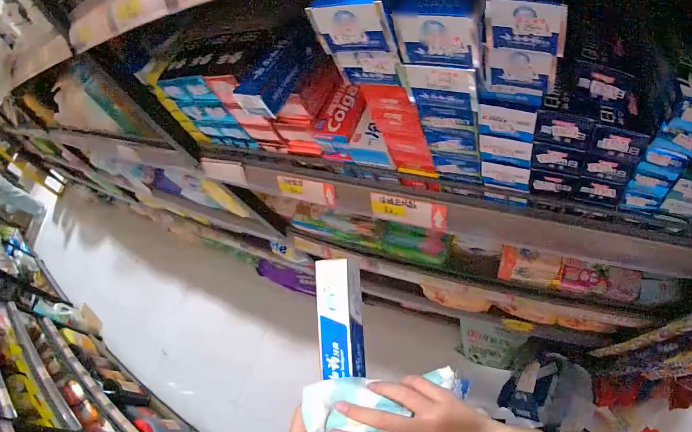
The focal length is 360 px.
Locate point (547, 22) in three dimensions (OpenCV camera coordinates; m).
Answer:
(0.105, -0.098, 0.144)

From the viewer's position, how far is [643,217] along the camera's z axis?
0.268m

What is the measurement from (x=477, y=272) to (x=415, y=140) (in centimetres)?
42.2

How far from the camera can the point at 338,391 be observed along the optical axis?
31.5 centimetres

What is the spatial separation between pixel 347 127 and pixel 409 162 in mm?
79

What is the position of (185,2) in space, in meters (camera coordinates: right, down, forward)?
(-0.117, -0.151, 0.204)

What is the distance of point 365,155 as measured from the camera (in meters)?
0.399

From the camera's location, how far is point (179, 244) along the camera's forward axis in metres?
1.730

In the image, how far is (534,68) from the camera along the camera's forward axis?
0.180 meters

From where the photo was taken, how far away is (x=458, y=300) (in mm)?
863

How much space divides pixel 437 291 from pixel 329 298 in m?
0.551

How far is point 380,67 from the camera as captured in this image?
208 mm

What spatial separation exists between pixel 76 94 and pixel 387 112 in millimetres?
732

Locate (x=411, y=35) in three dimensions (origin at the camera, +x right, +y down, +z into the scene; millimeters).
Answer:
(35, -97, 172)

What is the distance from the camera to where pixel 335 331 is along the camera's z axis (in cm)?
36.2

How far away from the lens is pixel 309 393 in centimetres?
31.5
